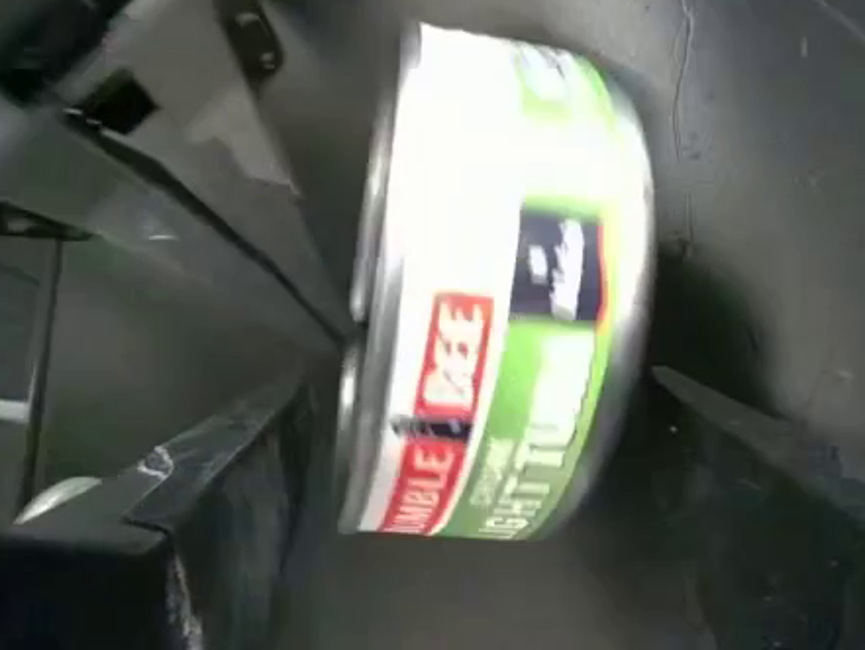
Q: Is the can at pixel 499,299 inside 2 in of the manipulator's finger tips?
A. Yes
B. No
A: A. Yes
